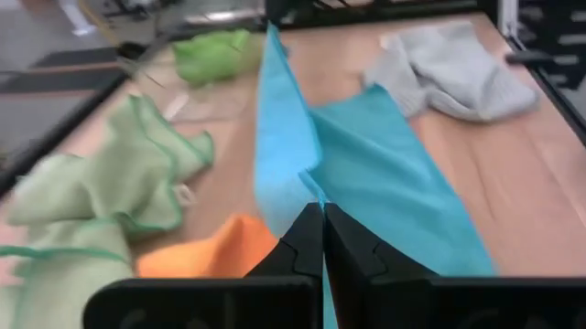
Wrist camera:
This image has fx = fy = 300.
Give me the depth of the spot at pixel [382, 82].
A. 26.2 cm B. 43.2 cm
B. 43.2 cm
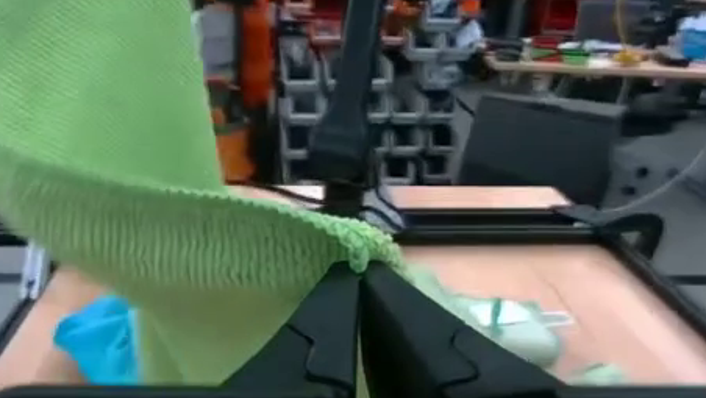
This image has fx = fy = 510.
Give me the depth of the spot at pixel [570, 56].
A. 116.4 cm B. 230.7 cm
B. 230.7 cm
